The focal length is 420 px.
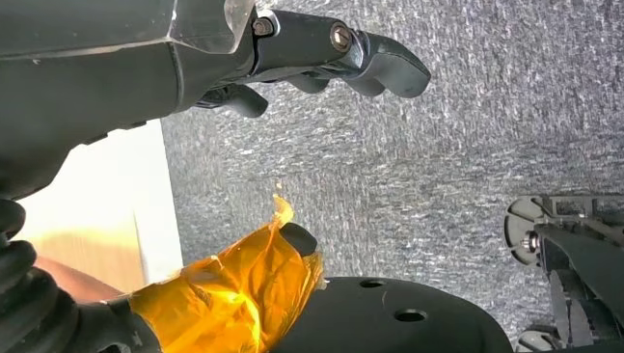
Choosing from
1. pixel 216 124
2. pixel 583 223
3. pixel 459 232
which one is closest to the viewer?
pixel 583 223

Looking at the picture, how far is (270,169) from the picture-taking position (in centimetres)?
102.7

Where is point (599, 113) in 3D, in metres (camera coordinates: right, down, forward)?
(0.371, -0.081, 0.536)

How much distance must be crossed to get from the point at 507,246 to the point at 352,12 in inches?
19.65

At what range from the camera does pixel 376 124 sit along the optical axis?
0.797 m

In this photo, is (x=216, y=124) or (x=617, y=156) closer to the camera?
(x=617, y=156)

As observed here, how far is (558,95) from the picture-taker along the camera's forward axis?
1.861ft

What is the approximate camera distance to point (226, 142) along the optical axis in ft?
3.747

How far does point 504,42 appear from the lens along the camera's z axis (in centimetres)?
60.7

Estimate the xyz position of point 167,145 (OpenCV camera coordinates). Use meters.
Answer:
(-0.484, -0.104, 1.393)

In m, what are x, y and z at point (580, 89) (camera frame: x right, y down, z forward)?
(0.352, -0.115, 0.547)

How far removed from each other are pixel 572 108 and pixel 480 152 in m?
0.142

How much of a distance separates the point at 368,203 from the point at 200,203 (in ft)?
2.118

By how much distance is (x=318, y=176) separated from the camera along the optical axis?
91.7 centimetres

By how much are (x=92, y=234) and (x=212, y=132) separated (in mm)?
465

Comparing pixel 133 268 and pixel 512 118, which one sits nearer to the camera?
pixel 512 118

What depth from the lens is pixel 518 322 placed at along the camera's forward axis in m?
0.655

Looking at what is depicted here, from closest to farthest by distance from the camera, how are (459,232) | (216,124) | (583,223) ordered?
(583,223), (459,232), (216,124)

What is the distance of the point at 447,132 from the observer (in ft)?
2.290

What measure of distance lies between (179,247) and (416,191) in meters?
0.916

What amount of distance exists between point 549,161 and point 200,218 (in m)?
0.997

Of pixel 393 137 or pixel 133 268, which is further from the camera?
pixel 133 268

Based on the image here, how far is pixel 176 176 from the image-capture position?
4.474 ft
